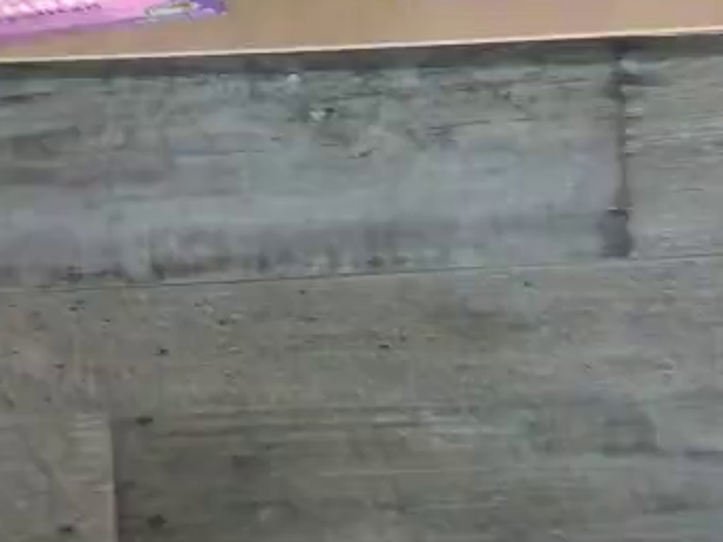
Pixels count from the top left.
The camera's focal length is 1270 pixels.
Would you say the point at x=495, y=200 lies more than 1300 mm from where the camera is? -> no
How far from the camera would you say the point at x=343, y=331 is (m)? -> Maybe 0.578 m.
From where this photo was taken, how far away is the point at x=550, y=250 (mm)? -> 576 mm or so.
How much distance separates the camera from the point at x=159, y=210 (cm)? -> Its depth is about 58.8 cm.
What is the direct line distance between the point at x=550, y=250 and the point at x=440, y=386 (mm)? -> 78 mm or so.
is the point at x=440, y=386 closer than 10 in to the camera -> no
